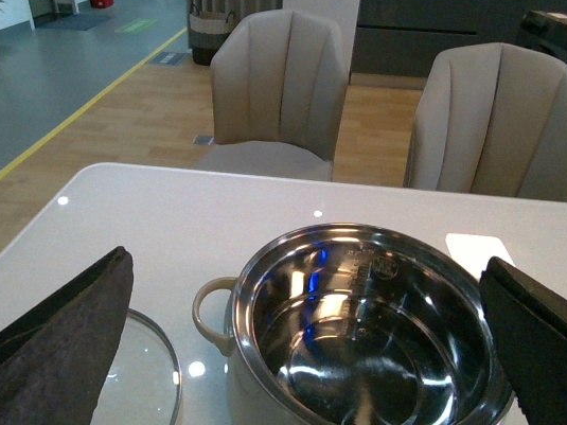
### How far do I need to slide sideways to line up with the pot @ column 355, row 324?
Maybe 8.6 centimeters to the right.

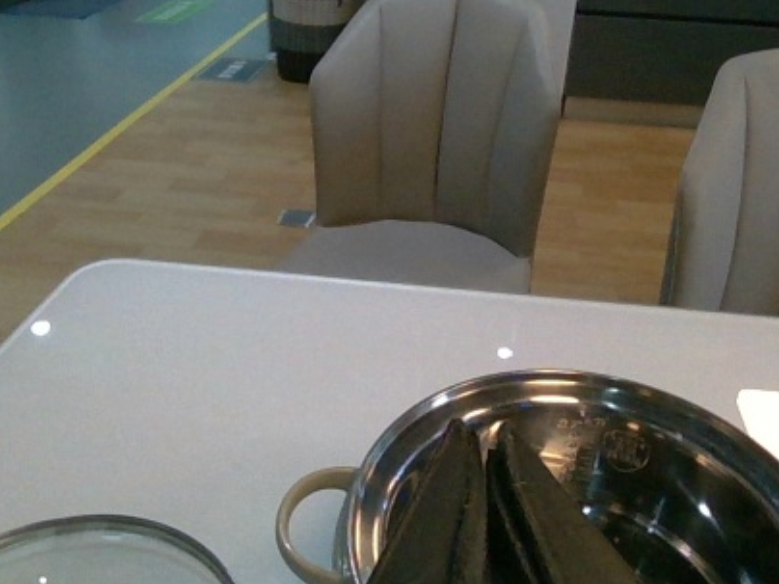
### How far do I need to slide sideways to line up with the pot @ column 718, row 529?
Maybe 16.0 centimeters to the right.

